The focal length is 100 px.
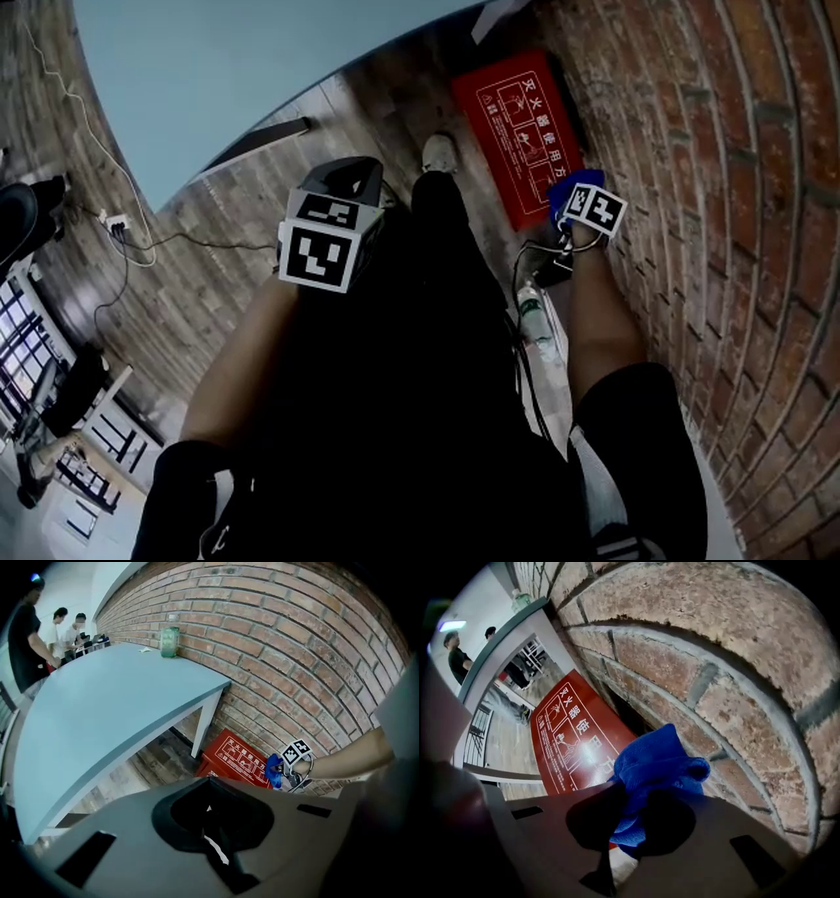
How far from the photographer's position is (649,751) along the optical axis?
103mm

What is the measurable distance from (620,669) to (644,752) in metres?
0.129

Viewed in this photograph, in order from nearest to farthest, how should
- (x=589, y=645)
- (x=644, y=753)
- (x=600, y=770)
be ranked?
(x=644, y=753) → (x=600, y=770) → (x=589, y=645)

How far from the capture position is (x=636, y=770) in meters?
0.094

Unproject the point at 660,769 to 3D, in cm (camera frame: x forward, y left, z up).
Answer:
(8.9, -2.7, -3.8)

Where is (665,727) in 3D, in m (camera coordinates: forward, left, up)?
(0.111, -0.038, 0.003)

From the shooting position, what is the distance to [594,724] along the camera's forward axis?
147 mm

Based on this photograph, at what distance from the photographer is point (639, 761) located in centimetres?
10.2

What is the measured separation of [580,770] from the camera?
0.130 m

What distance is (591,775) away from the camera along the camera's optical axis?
0.125 meters

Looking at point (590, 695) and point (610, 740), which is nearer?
point (610, 740)

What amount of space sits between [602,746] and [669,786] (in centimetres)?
9.8

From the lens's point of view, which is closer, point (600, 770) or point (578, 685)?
point (600, 770)

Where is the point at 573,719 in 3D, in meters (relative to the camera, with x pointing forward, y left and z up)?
(0.160, 0.105, 0.020)

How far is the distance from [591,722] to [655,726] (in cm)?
12.0

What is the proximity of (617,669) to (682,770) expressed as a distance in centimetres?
16.8

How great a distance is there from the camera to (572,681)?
19.7 cm

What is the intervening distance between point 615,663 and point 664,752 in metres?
0.148

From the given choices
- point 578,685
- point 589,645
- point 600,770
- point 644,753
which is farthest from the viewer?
point 578,685

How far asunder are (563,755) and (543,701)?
0.181 metres

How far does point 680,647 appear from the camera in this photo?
0.161 ft

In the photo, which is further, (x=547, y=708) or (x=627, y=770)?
(x=547, y=708)

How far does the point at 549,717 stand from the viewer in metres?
0.179
